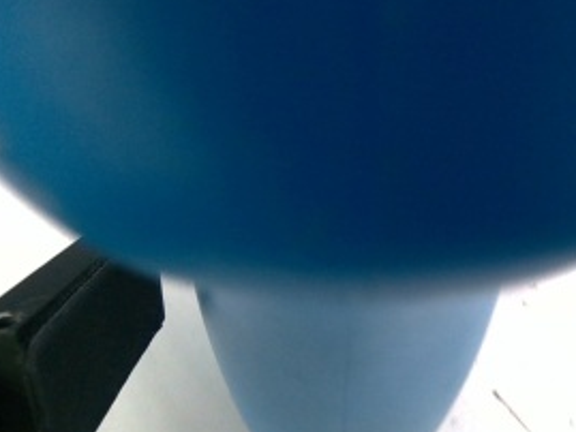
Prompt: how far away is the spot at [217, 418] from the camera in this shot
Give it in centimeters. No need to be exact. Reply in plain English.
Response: Around 15 cm.

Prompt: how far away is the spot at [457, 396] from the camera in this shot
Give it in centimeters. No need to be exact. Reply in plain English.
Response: Around 14 cm.

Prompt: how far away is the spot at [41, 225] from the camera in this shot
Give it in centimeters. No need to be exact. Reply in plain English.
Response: Around 20 cm.

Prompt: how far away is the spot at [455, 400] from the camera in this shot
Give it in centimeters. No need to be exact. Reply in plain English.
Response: Around 14 cm.

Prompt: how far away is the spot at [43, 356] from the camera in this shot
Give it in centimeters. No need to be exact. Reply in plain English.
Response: Around 6 cm.

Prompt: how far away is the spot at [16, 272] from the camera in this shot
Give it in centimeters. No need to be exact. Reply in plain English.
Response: Around 18 cm.

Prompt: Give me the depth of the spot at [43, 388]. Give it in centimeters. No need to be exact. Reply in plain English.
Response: It's roughly 6 cm from the lens.

